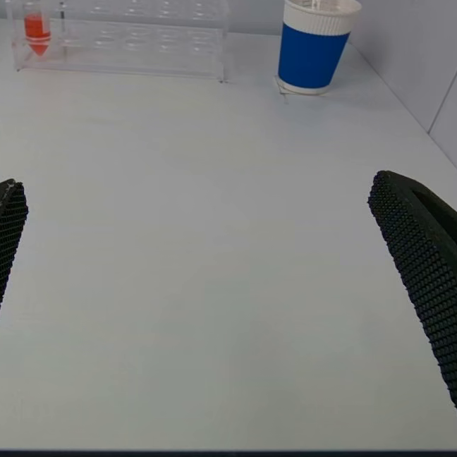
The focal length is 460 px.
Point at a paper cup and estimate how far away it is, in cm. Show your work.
Position in the image: (317, 29)
Endpoints: (281, 40), (343, 46)
Apparent size = sqrt((343 - 281)^2 + (46 - 40)^2) = 62 px
Physical size ≈ 6.2 cm
Depth = focal length * physical size / apparent size = 460 * 6.2 / 62 = 46.0 cm
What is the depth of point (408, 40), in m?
0.49
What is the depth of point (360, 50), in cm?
61.4
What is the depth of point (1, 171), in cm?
36.1
